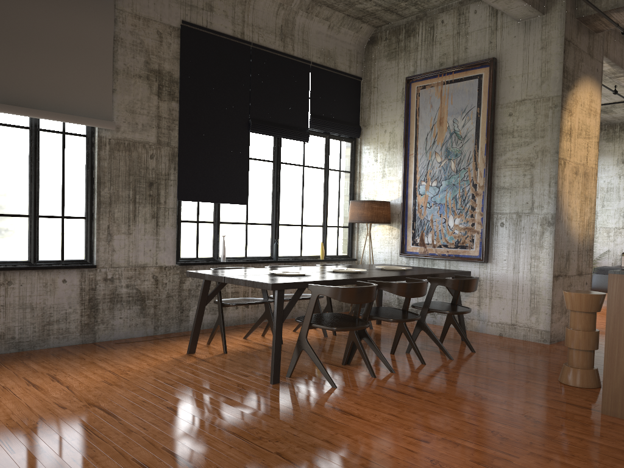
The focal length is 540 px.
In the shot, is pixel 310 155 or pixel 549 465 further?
pixel 310 155

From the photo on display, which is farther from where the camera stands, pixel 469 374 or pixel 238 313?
pixel 238 313

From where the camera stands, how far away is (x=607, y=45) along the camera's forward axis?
9393 millimetres

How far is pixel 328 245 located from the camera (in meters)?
9.92

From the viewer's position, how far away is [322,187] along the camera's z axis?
9.73 m

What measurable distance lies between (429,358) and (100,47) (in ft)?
18.5

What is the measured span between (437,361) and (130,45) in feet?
18.4

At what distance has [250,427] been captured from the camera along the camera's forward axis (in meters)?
4.16

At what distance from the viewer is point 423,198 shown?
9.14 meters

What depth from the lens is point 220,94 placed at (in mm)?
8074

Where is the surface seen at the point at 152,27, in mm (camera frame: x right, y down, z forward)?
(-2150, -3007, 7261)

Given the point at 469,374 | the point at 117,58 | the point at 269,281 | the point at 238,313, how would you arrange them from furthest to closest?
the point at 238,313
the point at 117,58
the point at 469,374
the point at 269,281

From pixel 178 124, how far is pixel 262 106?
5.22ft

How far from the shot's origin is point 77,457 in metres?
3.55

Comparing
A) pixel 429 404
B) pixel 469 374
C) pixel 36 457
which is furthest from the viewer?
pixel 469 374

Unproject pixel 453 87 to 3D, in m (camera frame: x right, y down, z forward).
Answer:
(2.28, -2.64, 8.71)

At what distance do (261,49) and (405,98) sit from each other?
2.60m

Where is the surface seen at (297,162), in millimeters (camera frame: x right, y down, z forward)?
(-247, -1533, 9301)

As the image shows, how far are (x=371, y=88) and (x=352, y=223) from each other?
8.32 ft

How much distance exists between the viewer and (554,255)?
7627mm

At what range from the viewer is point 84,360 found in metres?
6.04

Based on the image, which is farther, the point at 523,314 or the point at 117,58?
the point at 523,314

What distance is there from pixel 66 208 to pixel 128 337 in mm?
1865
